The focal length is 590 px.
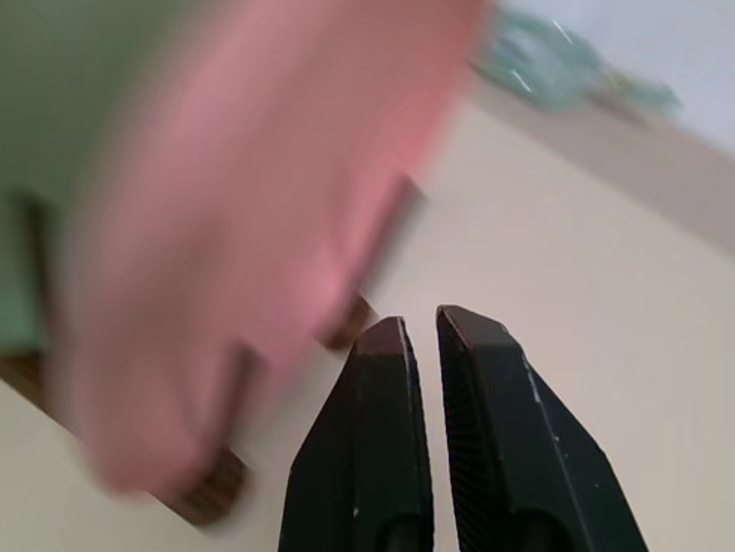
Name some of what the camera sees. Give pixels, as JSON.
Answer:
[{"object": "pink plate", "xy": [270, 196]}]

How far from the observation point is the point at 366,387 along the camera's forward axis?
0.233ft

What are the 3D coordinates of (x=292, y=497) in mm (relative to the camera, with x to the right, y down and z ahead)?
(-8, 24, 63)

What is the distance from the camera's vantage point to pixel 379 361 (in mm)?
75

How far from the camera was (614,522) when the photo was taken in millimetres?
59

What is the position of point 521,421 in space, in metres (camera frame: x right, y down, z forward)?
(0.017, 0.016, 0.066)

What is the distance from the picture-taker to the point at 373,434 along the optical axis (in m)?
0.065

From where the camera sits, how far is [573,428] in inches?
2.64

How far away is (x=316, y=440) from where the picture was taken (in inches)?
2.67

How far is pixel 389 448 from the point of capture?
0.064 m

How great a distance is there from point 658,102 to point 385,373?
65.5cm

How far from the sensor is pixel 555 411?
0.069 meters
